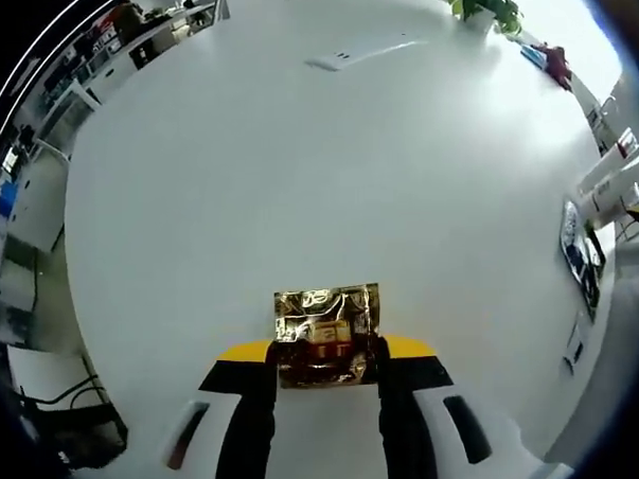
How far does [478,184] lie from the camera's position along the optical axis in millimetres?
167

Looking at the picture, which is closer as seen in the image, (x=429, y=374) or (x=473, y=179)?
(x=429, y=374)

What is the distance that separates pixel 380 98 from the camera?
0.678 feet

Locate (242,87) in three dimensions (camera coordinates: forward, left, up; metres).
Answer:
(0.229, 0.100, 0.196)

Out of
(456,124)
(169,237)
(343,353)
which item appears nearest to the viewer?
(343,353)

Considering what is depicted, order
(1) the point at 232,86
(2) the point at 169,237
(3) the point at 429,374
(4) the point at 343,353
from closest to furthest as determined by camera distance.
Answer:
1. (3) the point at 429,374
2. (4) the point at 343,353
3. (2) the point at 169,237
4. (1) the point at 232,86

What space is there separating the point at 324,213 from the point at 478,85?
34.7 cm

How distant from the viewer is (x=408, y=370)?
7.2 centimetres

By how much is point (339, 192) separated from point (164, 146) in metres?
0.218

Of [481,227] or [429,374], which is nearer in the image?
[429,374]

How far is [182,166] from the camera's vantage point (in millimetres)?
191

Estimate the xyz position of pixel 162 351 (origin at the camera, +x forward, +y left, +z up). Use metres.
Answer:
(0.136, 0.130, -0.094)

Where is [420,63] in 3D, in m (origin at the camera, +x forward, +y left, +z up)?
(0.240, -0.157, 0.272)

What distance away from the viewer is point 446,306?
5.44 inches

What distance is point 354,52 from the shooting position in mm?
250

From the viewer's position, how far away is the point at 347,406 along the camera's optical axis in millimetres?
121

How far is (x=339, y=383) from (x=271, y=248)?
3.98 inches

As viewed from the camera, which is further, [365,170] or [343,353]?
[365,170]

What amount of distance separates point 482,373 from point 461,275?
8.6cm

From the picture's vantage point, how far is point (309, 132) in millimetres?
192

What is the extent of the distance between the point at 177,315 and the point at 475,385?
0.243m

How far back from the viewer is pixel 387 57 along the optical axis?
0.799 feet

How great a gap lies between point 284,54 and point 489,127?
0.309 metres
